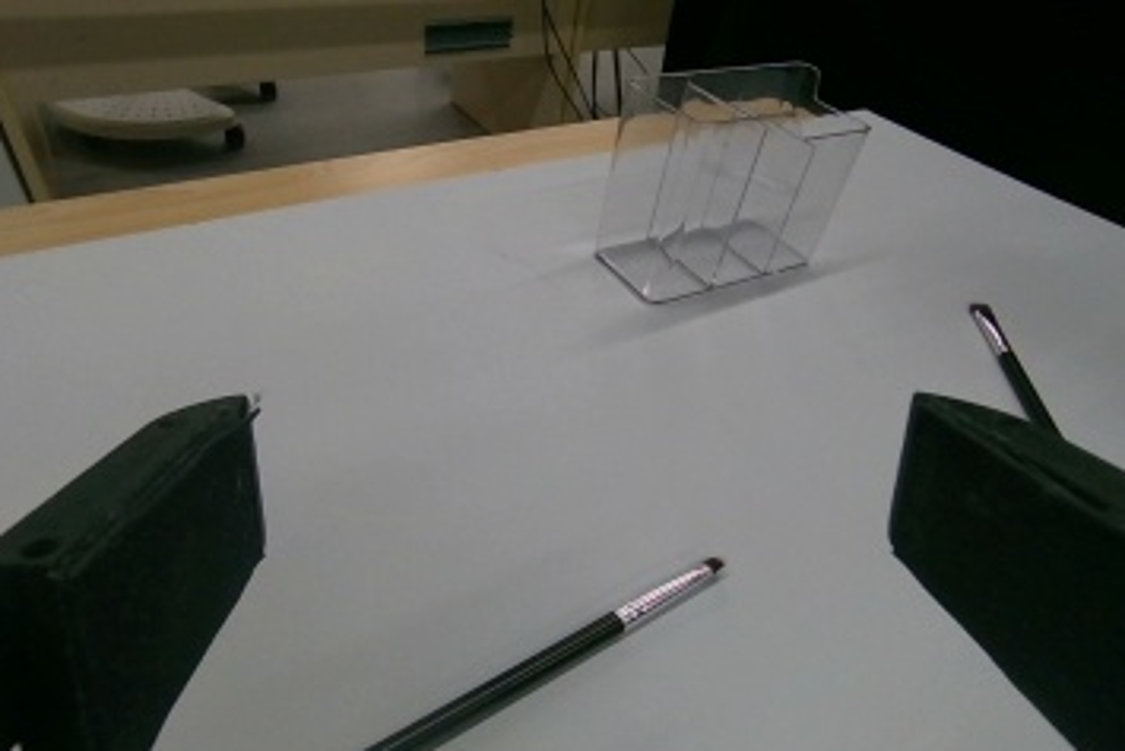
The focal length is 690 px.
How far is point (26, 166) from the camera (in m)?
1.224
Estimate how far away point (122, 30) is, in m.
1.195
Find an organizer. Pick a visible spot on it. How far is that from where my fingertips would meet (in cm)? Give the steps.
Where the fingertips would meet: at (563, 425), depth ~ 11.4 cm
Organizer: at (733, 156), depth ~ 32.5 cm
Forward = object depth - fingertip depth = 32.5 - 11.4 = 21.1 cm
Right of the fingertips ~ 9.9 cm
Down from the fingertips ~ -11.3 cm
Total distance = sqrt(forward**2 + right**2 + down**2) = sqrt(21.1**2 + 9.9**2 + (-11.3)**2) = 25.9 cm
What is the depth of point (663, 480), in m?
0.280
